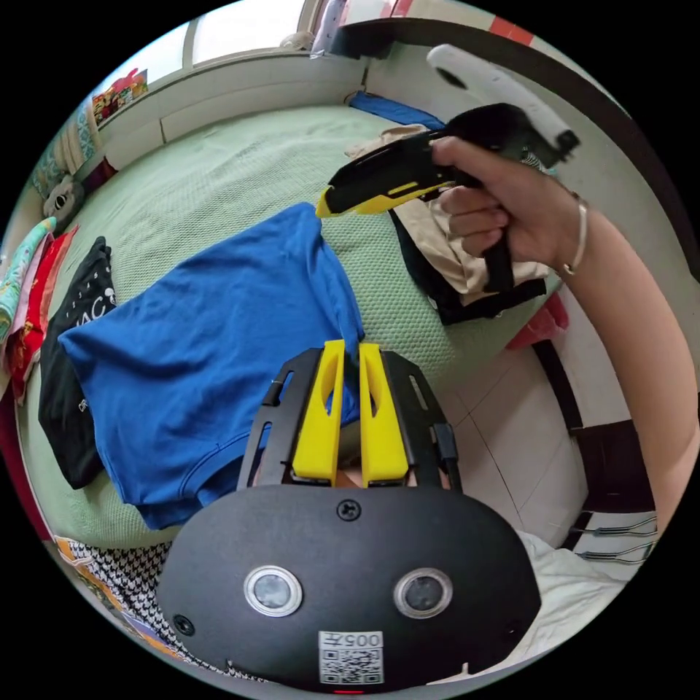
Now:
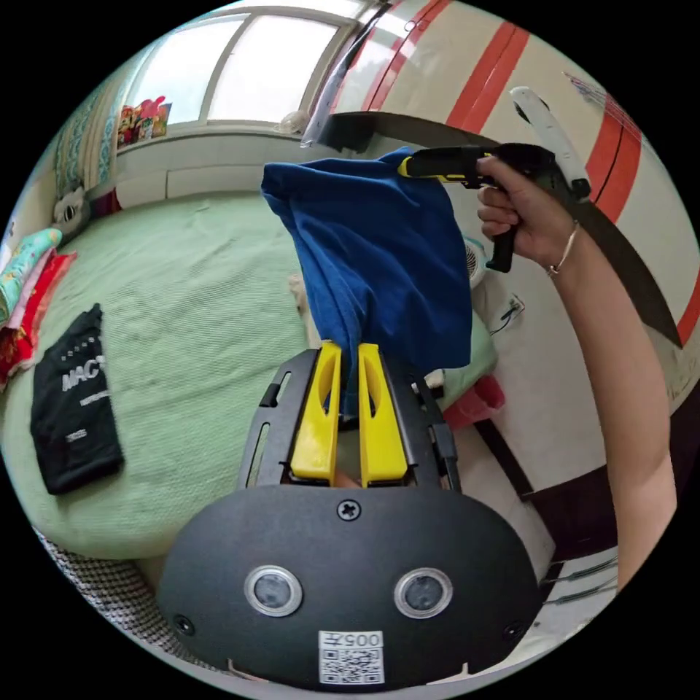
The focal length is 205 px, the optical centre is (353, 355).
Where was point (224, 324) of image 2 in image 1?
[269, 210]
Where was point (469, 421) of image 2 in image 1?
[535, 338]
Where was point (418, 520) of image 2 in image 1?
on the gripper
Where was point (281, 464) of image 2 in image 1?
on the gripper
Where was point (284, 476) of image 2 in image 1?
on the gripper
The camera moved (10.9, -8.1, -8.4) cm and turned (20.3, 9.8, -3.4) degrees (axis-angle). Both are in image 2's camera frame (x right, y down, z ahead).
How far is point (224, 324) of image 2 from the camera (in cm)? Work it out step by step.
Match in image 1: (269, 210)
Lens distortion: too large to triangulate
Depth by eye ~ 41.3 cm
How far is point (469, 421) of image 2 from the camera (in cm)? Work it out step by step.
Match in image 1: (535, 338)
Lens distortion: too large to triangulate
Depth by eye ~ 94.7 cm
